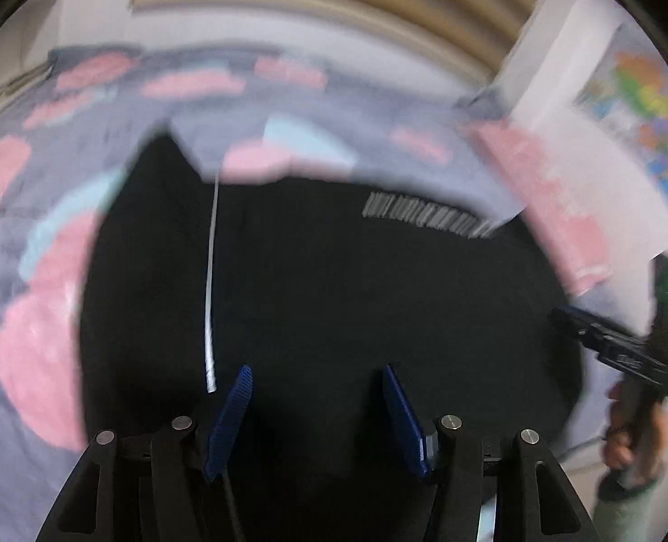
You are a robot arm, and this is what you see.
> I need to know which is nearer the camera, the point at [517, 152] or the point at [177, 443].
The point at [177, 443].
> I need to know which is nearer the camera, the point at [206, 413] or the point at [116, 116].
The point at [206, 413].
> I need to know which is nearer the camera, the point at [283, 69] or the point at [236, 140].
The point at [236, 140].
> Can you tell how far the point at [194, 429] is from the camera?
0.065 metres.
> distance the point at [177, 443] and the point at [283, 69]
0.745 metres.
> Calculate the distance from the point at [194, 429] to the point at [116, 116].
0.550 metres.
